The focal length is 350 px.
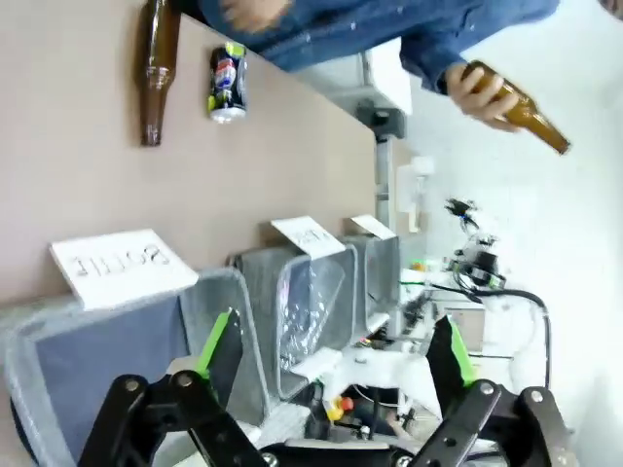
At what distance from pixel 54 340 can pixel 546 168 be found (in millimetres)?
3696

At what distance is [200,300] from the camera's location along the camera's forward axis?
1.477ft

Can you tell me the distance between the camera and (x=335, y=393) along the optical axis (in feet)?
3.392

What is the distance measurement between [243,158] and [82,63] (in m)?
0.303

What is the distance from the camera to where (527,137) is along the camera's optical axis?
9.516ft

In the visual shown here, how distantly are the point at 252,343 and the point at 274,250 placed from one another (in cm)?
18.6

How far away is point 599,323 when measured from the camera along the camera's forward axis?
2645 millimetres

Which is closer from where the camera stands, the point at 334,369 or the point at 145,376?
the point at 145,376

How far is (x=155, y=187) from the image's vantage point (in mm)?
408

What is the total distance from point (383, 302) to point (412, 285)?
1084 mm

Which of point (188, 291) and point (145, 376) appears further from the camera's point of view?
point (188, 291)

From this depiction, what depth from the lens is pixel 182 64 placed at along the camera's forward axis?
42.8 centimetres

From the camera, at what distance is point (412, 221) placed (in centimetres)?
227.1

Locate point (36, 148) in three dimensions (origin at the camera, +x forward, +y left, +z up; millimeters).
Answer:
(265, 272, 89)

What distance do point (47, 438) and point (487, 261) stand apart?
955 mm

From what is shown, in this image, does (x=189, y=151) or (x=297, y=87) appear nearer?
(x=189, y=151)

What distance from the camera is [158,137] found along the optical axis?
369 mm

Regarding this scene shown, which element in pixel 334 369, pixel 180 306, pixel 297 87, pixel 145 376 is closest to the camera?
pixel 145 376

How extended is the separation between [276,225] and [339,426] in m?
0.946

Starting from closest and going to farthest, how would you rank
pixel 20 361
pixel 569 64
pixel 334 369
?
pixel 20 361, pixel 334 369, pixel 569 64

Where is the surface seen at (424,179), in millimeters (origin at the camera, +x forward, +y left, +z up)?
(2499, -839, 438)

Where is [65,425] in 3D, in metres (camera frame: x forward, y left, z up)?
(0.272, 0.262, -0.199)

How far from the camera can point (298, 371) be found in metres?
0.587
